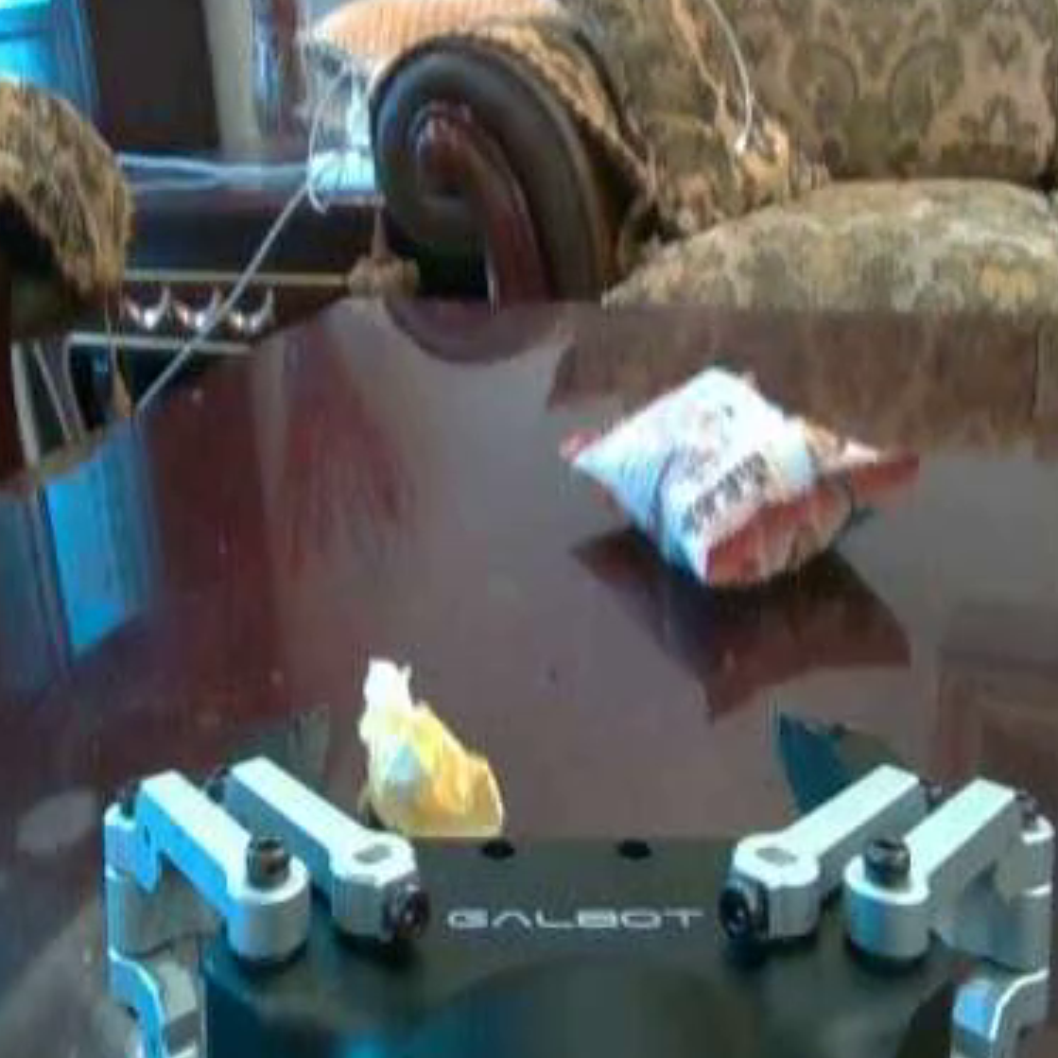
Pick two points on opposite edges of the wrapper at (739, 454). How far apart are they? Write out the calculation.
Real size ≈ 7.2 cm
Opposite edges: (685, 384), (816, 555)
Apparent size = √((816 - 685)² + (555 - 384)²) = 215 px
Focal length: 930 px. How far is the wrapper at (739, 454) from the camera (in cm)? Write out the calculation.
Distance from the camera = focal length · real size / apparent size = 930 · 7.2 / 215 = 31.1 cm
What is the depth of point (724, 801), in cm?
22.7
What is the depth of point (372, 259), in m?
1.262
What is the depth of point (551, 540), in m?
0.359
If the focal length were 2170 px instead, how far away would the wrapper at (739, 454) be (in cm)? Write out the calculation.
Distance from the camera = focal length · real size / apparent size = 2170 · 7.2 / 215 = 72.7 cm
